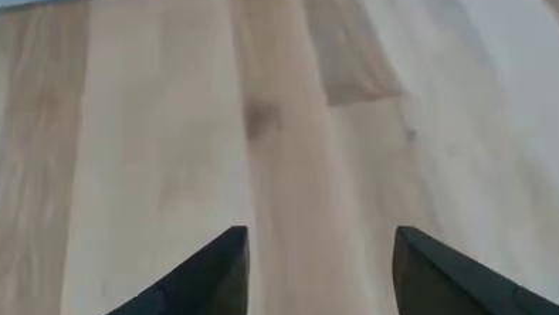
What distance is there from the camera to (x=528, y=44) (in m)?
0.241

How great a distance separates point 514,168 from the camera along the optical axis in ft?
0.670

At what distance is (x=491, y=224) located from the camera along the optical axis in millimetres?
191

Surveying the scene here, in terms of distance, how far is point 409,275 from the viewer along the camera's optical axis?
93 millimetres

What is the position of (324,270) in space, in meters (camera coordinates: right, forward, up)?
(0.018, 0.189, -0.047)

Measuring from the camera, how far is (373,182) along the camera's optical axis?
0.208m

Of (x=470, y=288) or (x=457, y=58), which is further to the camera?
(x=457, y=58)

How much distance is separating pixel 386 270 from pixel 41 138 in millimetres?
189

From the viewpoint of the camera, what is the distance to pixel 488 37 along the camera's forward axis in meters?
0.247

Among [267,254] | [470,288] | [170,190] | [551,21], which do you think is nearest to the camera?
[470,288]

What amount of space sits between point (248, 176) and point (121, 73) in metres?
0.106

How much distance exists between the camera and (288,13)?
0.903 feet

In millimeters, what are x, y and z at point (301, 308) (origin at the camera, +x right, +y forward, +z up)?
(9, 182, -60)

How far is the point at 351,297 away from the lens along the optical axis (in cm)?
18.2

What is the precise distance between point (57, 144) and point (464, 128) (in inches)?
8.15

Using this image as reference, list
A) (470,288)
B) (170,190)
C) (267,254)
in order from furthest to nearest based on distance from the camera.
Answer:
1. (170,190)
2. (267,254)
3. (470,288)

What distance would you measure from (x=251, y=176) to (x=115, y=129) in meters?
0.081

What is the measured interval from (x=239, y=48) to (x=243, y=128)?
57 millimetres

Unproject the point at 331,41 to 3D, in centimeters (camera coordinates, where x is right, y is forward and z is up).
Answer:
(2.9, 25.8, 6.5)

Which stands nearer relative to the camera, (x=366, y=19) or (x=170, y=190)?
(x=170, y=190)

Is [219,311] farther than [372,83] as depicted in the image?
No

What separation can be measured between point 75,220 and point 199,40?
0.123 metres

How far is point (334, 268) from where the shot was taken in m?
0.189
